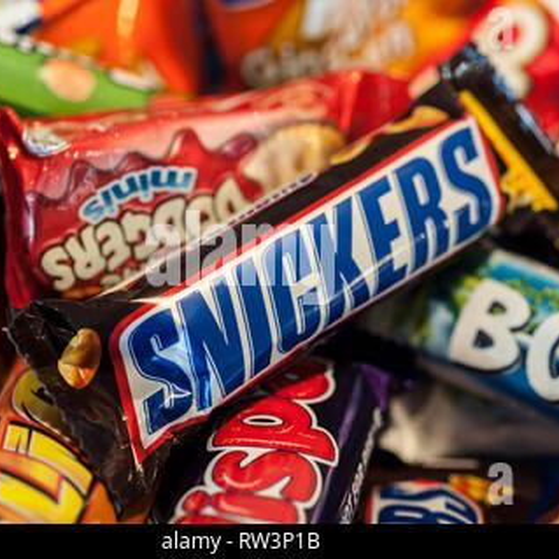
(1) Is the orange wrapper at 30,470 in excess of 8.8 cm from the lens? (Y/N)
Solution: Y
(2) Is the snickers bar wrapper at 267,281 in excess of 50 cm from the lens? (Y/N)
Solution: N
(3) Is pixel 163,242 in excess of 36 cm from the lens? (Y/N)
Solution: N
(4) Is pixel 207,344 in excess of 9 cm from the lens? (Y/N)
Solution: Y
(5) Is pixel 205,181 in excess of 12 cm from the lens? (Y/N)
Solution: Y
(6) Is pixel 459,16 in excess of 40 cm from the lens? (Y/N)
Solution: N
